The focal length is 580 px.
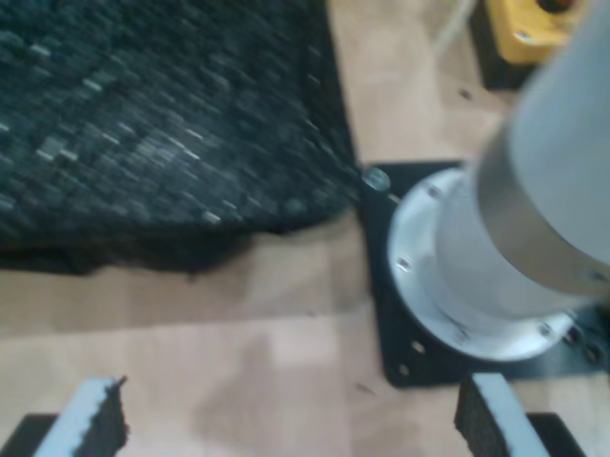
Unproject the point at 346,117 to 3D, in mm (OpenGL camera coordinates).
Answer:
(21, 60, -304)

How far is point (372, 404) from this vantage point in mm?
352

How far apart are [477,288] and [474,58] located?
21.0 centimetres

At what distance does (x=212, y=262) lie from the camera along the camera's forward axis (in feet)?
1.10

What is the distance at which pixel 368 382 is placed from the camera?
356mm

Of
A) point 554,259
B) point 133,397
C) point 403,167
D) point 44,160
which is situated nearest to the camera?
point 554,259

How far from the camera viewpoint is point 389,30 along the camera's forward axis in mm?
429

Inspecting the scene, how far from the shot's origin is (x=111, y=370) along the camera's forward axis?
342 millimetres

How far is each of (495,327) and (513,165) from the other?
4.62 inches

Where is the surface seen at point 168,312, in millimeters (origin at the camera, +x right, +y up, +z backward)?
(-84, -49, -355)

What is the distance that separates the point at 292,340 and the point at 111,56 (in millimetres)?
190

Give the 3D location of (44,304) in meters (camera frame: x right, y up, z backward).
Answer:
(-0.156, -0.043, -0.350)

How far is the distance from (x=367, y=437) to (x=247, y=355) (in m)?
0.09

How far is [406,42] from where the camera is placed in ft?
1.40

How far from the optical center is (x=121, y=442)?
0.13 meters

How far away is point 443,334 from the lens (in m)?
0.35

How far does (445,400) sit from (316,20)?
0.776ft

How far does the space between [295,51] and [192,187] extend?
0.312 feet

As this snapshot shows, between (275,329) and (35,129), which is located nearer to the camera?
(35,129)

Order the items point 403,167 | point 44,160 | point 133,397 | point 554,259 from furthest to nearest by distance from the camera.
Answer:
point 403,167 > point 133,397 > point 44,160 > point 554,259

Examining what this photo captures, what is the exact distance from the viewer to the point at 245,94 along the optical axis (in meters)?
0.30

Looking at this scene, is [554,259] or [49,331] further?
[49,331]
